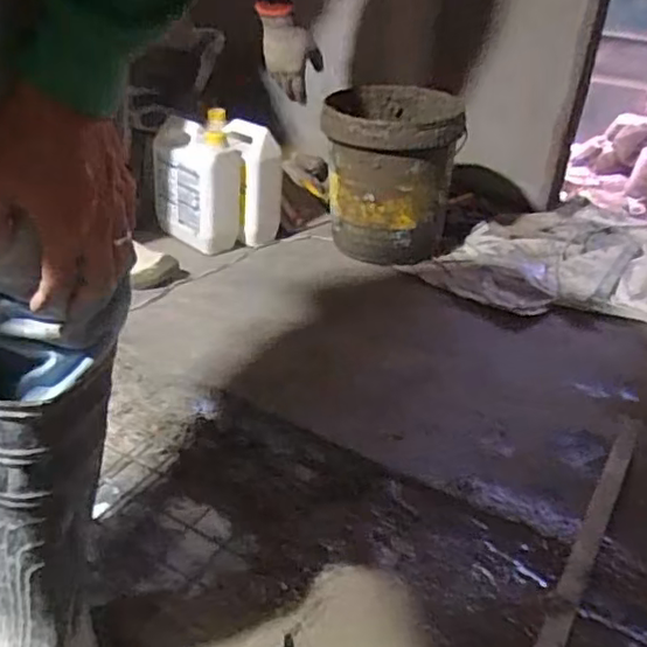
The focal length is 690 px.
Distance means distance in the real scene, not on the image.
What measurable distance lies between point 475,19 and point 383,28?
9.33 inches

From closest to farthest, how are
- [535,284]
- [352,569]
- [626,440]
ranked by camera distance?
[352,569]
[626,440]
[535,284]

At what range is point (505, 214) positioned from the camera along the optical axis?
1799mm

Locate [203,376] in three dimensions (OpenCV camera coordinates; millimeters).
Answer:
(-202, 90, 1166)

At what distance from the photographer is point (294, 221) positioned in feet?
5.48

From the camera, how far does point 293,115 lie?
1.71m

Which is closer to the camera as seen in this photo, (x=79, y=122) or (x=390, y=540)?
(x=79, y=122)

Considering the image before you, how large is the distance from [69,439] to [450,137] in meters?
1.13

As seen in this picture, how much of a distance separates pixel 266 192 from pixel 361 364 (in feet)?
1.49

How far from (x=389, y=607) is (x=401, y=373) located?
0.60m

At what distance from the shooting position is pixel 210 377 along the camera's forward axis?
117.0cm

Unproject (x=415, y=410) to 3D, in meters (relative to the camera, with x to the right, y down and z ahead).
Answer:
(0.161, 0.153, 1.210)

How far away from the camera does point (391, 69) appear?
1.69 m

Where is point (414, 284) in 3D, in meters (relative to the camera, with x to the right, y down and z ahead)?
(0.201, -0.087, 1.530)

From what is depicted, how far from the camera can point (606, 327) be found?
137.0 cm

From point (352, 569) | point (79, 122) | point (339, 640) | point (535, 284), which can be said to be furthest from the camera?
point (535, 284)

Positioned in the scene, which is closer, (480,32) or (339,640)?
(339,640)

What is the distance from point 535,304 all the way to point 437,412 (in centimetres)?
36.9

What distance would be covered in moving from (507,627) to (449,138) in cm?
101.7

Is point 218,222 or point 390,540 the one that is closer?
point 390,540

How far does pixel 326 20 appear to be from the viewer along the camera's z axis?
161.2 cm

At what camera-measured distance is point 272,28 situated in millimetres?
1353

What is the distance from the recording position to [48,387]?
21.62 inches
